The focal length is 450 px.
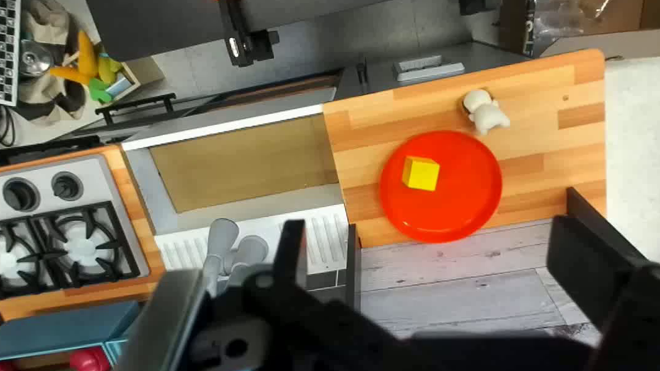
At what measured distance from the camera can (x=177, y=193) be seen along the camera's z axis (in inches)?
33.28

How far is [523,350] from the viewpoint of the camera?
3.49 inches

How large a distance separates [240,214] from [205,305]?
708mm

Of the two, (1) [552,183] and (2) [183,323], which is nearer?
(2) [183,323]

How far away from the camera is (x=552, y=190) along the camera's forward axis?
674 millimetres

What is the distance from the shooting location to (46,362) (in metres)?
0.829

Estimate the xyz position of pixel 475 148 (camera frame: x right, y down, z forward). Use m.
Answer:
(0.219, -0.055, 0.663)

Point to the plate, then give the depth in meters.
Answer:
(463, 183), 0.686 meters

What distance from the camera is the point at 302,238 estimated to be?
0.455 feet

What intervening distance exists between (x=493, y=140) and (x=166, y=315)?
0.633 meters

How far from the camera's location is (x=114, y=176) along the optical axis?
75.1 cm

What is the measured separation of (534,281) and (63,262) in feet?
2.481

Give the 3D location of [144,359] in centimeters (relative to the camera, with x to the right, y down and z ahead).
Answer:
(-3.5, 3.3, 8.7)

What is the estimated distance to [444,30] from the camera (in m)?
1.163

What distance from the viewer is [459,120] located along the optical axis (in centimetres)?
65.6

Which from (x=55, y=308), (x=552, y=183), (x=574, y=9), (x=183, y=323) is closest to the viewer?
(x=183, y=323)

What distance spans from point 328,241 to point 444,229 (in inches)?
7.52

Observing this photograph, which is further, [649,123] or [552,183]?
[649,123]

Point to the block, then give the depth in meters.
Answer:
(421, 173), 0.663 meters

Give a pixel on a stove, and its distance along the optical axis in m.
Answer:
(48,233), 0.782 m
